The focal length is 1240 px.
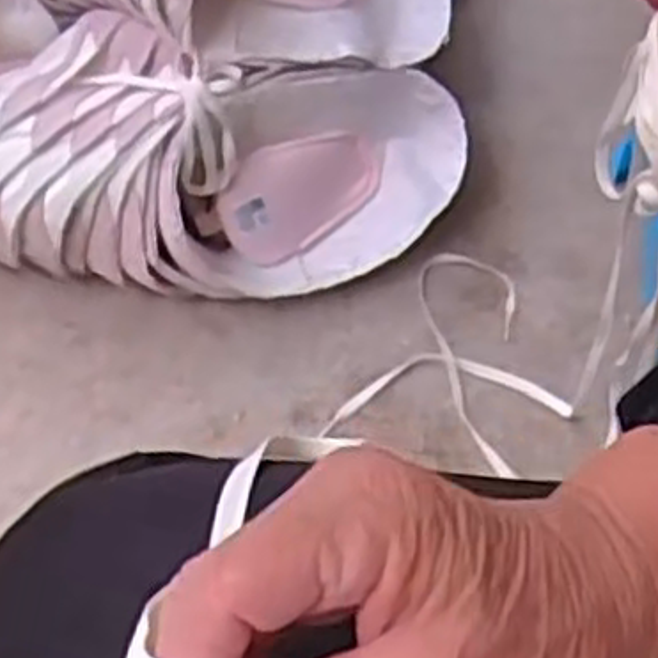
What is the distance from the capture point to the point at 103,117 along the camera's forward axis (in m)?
0.815

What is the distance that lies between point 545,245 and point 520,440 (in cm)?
17.2

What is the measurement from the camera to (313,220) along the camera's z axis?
0.898 metres

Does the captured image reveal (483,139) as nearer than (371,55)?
No

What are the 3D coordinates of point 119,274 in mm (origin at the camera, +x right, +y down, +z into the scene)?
(-147, -39, 875)

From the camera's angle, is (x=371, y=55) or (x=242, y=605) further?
(x=371, y=55)

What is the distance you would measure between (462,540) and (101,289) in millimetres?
695

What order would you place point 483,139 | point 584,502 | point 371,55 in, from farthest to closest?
1. point 483,139
2. point 371,55
3. point 584,502

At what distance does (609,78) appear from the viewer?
1.045 meters

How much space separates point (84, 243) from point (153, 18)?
0.160 meters

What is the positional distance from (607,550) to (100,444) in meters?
0.642

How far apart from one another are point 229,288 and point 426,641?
61.9cm

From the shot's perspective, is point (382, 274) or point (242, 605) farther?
point (382, 274)

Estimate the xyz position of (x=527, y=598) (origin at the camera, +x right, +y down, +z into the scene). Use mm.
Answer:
(43, 58, 267)

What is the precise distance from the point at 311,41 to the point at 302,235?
0.462 ft

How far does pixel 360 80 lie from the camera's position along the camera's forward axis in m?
0.854

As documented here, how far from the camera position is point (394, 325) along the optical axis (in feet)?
2.981

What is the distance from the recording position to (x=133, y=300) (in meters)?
0.923

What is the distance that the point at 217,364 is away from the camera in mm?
901

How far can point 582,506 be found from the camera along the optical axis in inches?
11.40

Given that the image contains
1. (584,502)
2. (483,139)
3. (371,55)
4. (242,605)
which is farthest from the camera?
(483,139)

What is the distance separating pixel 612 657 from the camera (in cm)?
27.7

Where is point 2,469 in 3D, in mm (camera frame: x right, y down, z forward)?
(-226, 97, 874)
